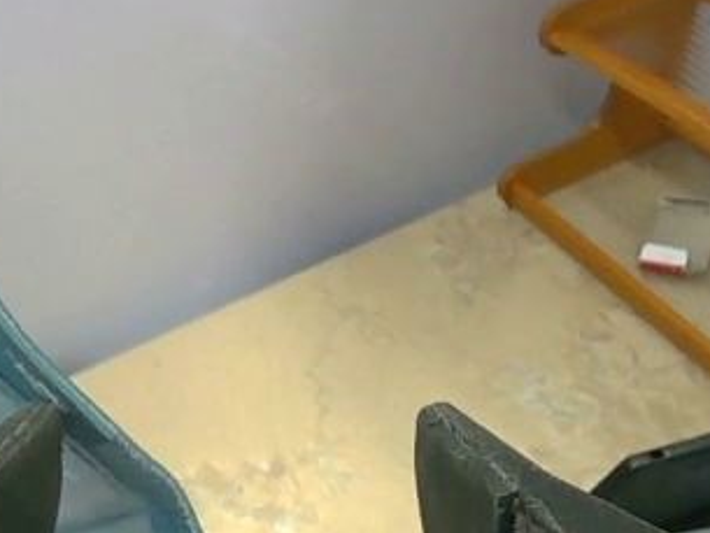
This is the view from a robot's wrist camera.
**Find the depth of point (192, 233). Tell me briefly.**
76.9 centimetres.

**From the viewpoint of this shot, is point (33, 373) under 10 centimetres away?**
No.

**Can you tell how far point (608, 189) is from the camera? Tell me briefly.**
Looks like 84.0 centimetres.

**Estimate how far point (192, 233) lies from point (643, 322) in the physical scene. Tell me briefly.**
It comes to 36.5 centimetres.

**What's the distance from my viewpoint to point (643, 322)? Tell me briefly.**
About 72.2 centimetres from the camera.

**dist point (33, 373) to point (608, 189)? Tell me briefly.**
I'd say 76.0 centimetres.

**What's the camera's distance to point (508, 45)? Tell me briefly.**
I'd estimate 80.2 centimetres.

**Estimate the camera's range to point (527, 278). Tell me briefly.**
It's roughly 77.4 centimetres from the lens.

